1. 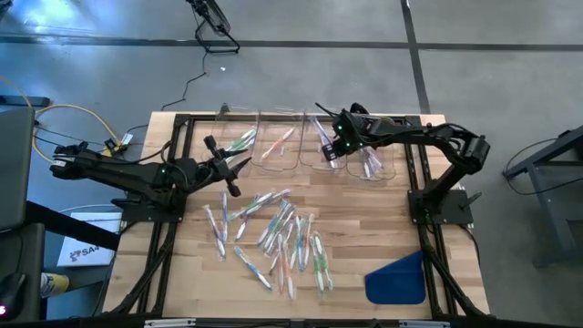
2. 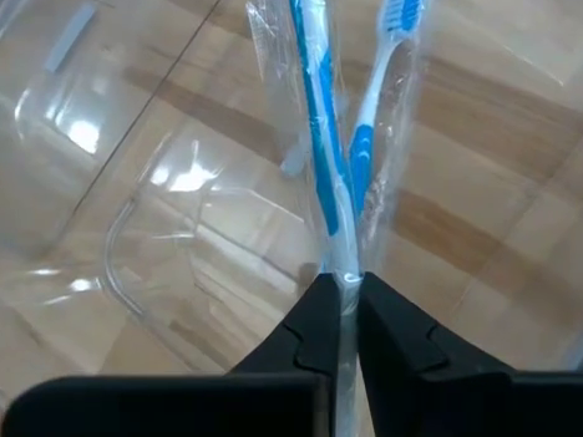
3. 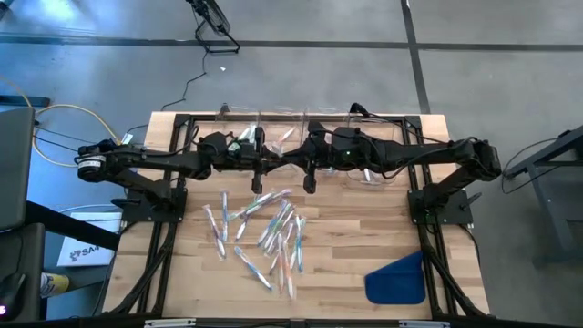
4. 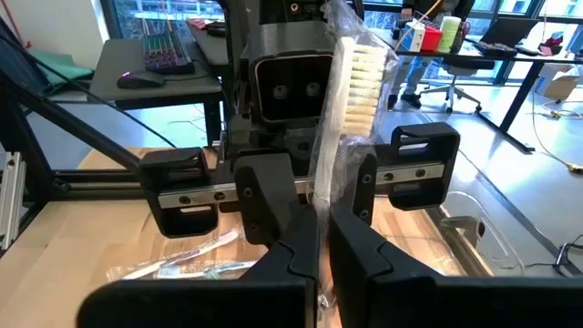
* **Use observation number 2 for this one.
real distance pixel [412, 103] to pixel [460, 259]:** 2.6 in
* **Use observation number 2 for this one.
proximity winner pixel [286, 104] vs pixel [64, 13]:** Pixel [286, 104]
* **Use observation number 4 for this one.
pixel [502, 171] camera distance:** 88.7 in
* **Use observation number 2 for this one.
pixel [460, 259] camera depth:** 6.0 in
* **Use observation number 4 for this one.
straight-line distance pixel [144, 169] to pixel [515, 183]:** 101.5 in
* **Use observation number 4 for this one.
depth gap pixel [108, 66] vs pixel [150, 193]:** 29.4 in
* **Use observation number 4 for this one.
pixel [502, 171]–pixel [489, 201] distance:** 17.6 in
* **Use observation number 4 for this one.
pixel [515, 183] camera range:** 83.7 in
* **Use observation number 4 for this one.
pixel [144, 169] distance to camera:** 6.6 in
